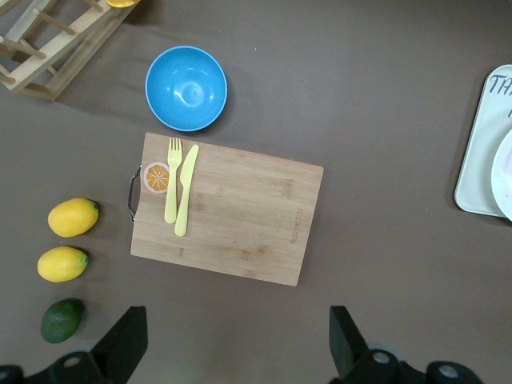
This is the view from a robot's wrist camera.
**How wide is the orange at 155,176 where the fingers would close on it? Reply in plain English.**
The orange at 155,176 is approximately 4.7 centimeters in width.

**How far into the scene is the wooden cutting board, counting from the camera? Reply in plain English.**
The camera is separated from the wooden cutting board by 57.5 centimeters.

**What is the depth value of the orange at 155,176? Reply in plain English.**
The photo places the orange at 155,176 at a depth of 56.6 centimeters.

